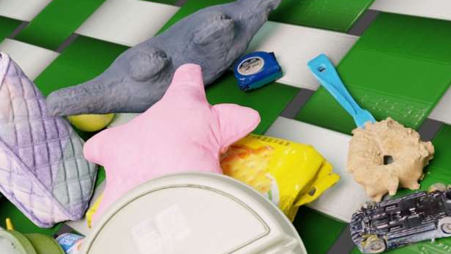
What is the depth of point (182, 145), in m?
0.630
